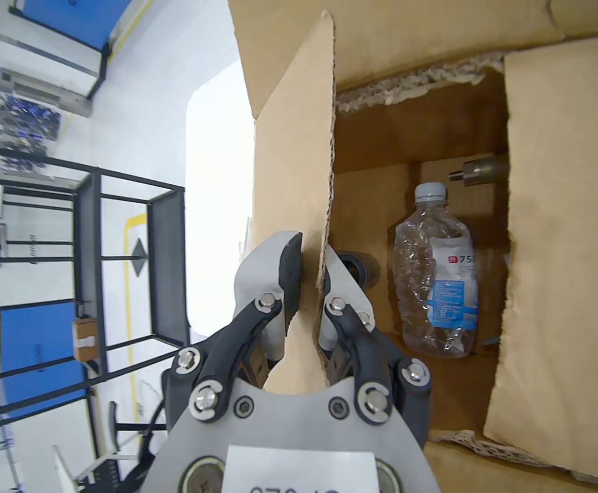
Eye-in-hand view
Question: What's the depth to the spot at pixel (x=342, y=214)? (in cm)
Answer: 32.2 centimeters

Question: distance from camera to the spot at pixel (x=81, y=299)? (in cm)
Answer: 95.8 centimeters

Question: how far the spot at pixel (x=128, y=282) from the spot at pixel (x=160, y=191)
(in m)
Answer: 1.110 meters

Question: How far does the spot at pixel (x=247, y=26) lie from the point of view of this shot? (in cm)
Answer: 16.2 centimeters

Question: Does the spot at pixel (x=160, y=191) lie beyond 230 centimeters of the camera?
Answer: no

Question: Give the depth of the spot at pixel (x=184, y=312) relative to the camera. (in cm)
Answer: 107.1 centimeters

